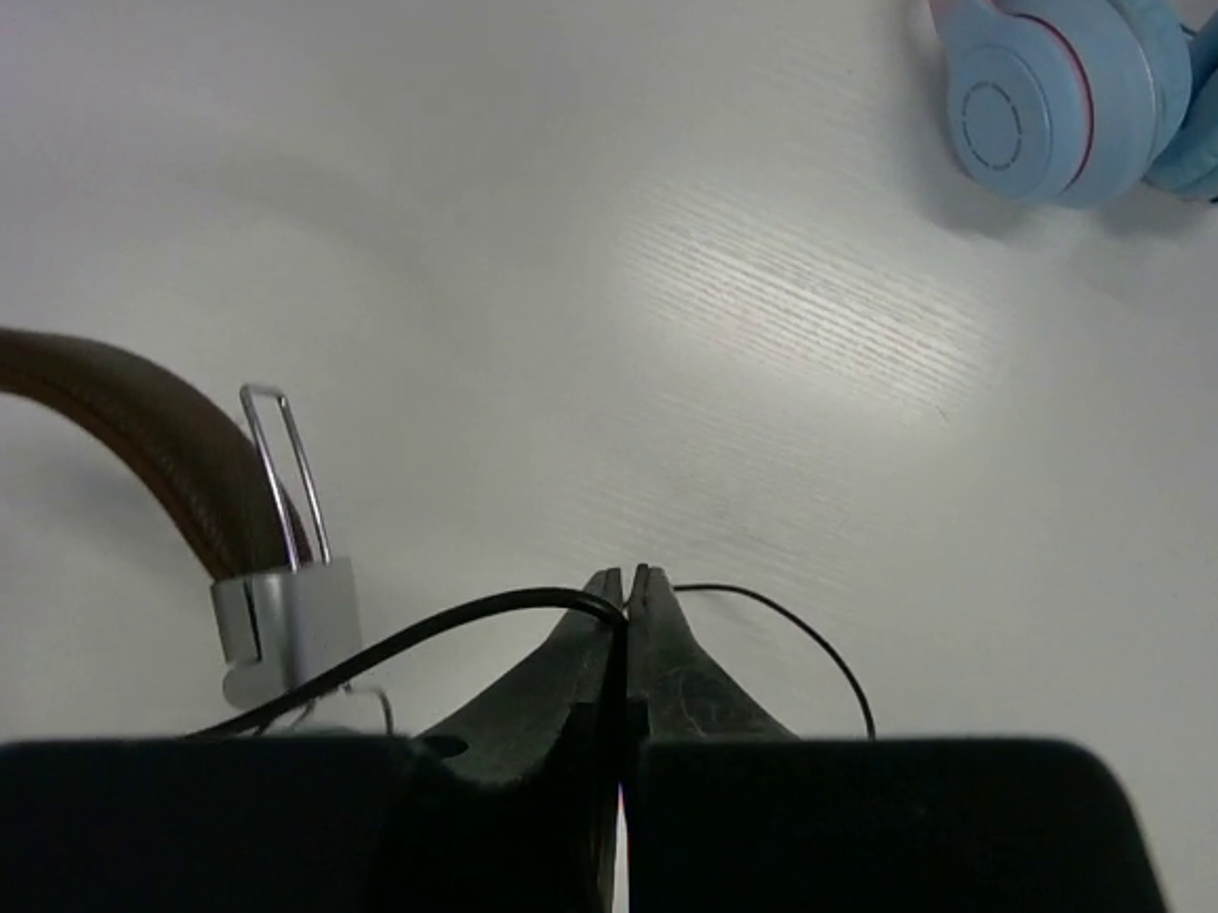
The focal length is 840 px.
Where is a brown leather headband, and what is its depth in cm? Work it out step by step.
Location: (186, 451)
Endpoints: (16, 331), (284, 548)
Size in the image = sqrt((284 - 16)**2 + (548 - 331)**2) = 345 px
Actual size ~ 7.0 cm
Distance = focal length * actual size / size in the image = 840 * 7.0 / 345 = 17.0 cm
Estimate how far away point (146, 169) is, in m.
0.314
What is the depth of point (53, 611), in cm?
32.0
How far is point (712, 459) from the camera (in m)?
0.348
